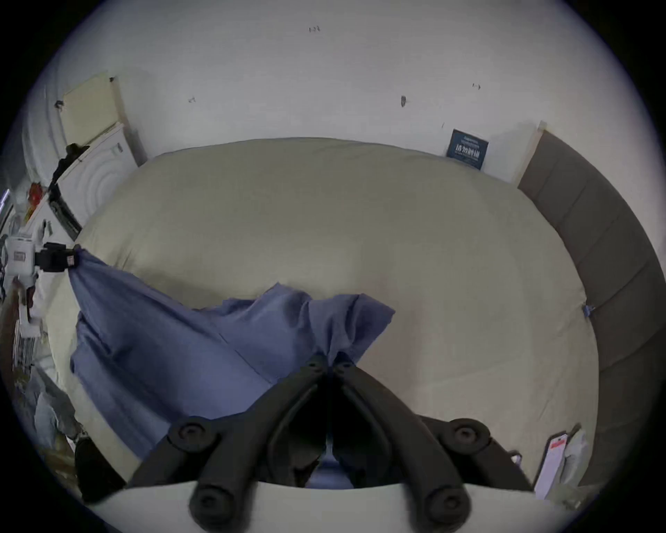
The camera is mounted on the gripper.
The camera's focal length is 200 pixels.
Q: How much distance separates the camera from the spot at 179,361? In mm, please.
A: About 195 millimeters
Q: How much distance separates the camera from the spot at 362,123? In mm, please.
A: About 639 millimeters
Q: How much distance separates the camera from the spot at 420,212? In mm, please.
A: About 381 millimeters
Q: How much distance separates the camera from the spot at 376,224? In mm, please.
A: About 354 millimeters
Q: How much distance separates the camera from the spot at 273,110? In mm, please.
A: About 635 millimeters
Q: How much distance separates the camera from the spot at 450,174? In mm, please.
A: About 521 millimeters
